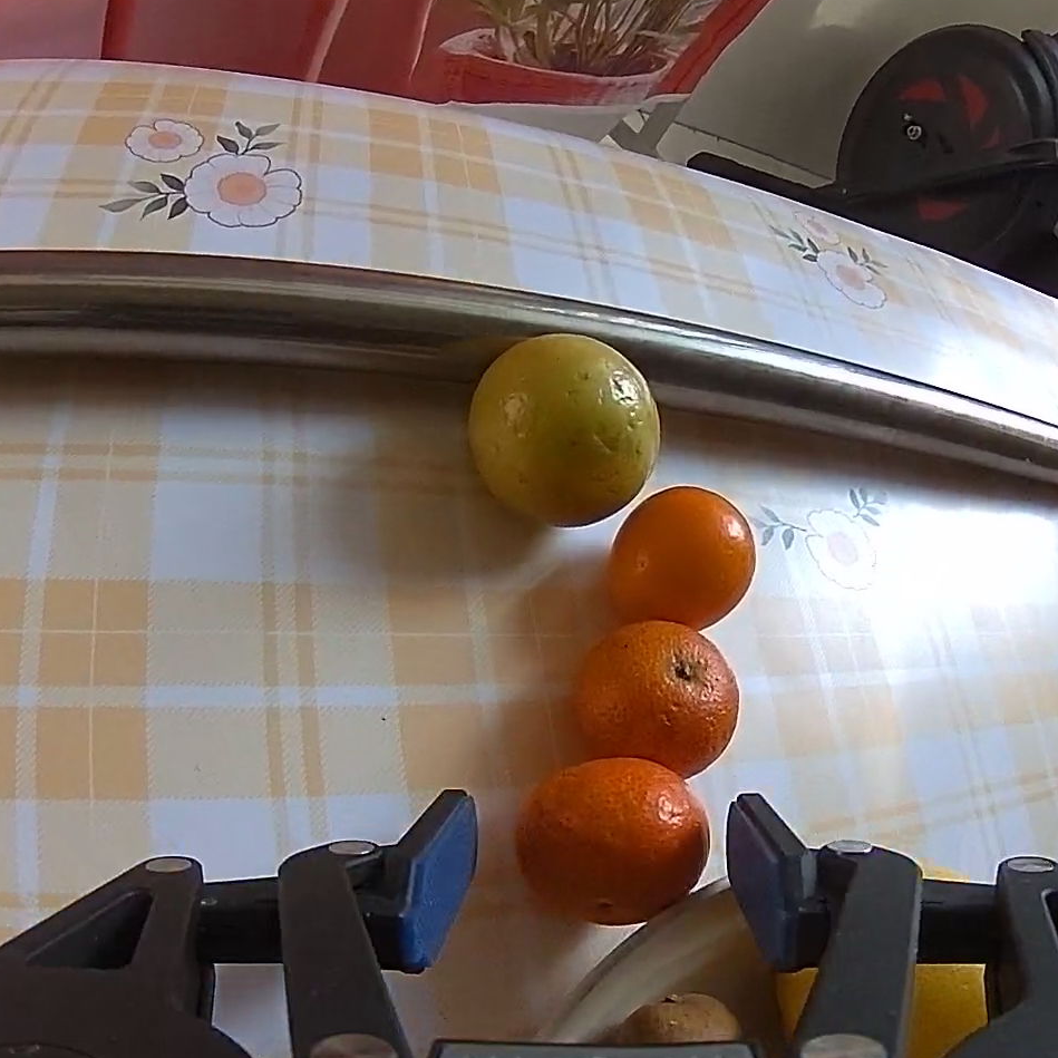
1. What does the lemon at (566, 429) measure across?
4.6cm.
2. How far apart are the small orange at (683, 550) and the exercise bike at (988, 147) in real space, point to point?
112.8cm.
